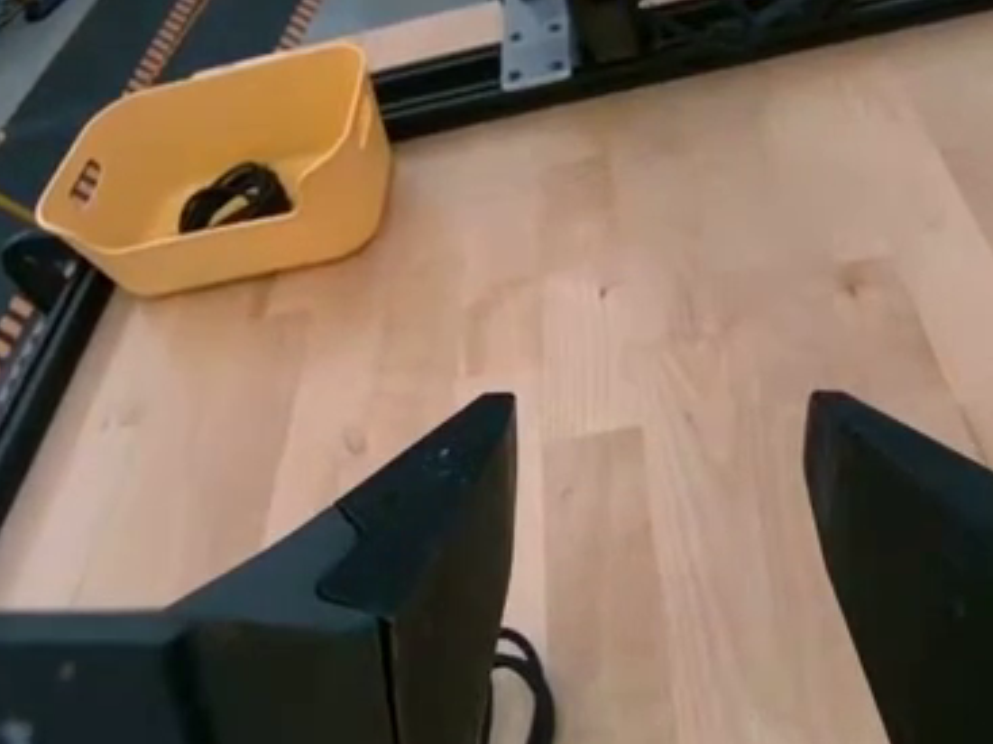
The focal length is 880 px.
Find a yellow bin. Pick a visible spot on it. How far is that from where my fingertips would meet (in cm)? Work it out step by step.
Where the fingertips would meet: at (662, 442), depth ≈ 11.0 cm
Yellow bin: at (277, 109), depth ≈ 60.6 cm
Forward = object depth − fingertip depth = 60.6 − 11.0 = 49.6 cm
Right of the fingertips ≈ -22.0 cm
Down from the fingertips ≈ -14.4 cm
Straight-line distance = √(forward² + right² + down²) = √(49.6² + (-22.0)² + (-14.4)²) = 56.1 cm
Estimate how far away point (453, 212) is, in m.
0.563
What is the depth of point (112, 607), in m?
0.414
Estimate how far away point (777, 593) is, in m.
0.346
